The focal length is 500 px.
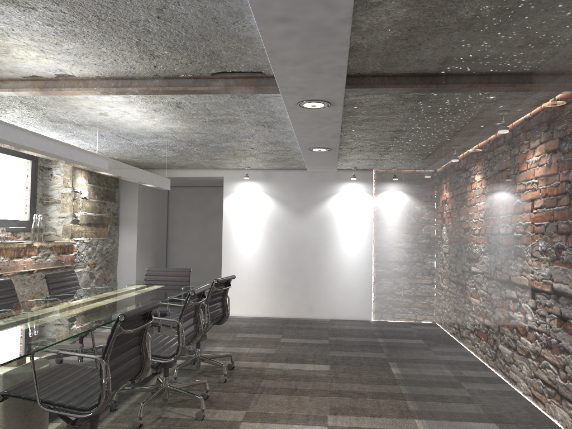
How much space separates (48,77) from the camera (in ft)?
10.1

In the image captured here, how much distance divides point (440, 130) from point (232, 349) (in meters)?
3.34

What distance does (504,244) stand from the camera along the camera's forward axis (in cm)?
171

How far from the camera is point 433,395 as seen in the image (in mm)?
2846

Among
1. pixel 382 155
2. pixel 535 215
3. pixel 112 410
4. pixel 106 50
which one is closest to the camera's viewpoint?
pixel 535 215

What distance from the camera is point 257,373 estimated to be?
14.0 ft

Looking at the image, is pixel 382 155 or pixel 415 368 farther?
pixel 382 155

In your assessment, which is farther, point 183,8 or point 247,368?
point 247,368

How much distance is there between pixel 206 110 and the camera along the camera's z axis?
151 inches

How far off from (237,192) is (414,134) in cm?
403

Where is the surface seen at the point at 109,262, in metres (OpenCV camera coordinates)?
(-2.53, 0.68, 7.08)

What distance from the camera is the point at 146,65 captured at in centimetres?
282

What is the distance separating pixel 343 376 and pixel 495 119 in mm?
2976

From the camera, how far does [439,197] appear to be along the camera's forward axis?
2756mm

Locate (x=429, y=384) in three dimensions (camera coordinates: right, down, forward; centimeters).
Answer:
(85, 101, 294)

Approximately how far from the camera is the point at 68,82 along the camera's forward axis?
3.09 meters

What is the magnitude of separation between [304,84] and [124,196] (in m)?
5.40

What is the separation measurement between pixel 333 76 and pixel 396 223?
2294 millimetres

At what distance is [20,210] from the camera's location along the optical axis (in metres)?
5.69

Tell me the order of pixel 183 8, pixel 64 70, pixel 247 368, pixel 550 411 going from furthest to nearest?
1. pixel 247 368
2. pixel 64 70
3. pixel 183 8
4. pixel 550 411

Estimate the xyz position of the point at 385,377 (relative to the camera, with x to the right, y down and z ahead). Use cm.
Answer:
(84, 139, 422)

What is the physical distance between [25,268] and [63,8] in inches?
147

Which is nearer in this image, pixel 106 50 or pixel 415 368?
pixel 106 50
